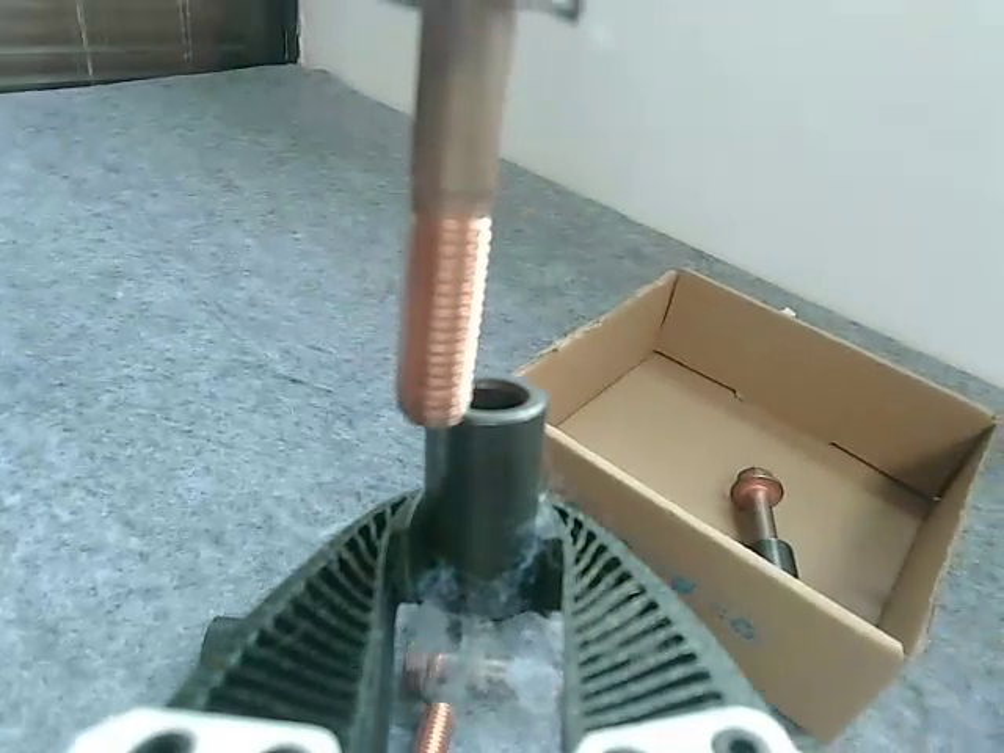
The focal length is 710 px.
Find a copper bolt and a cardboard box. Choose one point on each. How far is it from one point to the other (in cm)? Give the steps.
Copper bolt: pixel (436, 722), depth: about 20.4 cm
Cardboard box: pixel (695, 385), depth: about 36.4 cm
Offset in the image plane: about 14.9 cm
Depth offset = 36.4 - 20.4 = 16.0 cm
Straight-line distance = sqrt(offset in the image plane^2 + depth offset^2) = sqrt(14.9^2 + 16.0^2) = 21.9 cm
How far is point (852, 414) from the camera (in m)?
0.325
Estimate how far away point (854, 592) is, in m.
0.272
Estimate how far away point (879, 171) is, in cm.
41.1
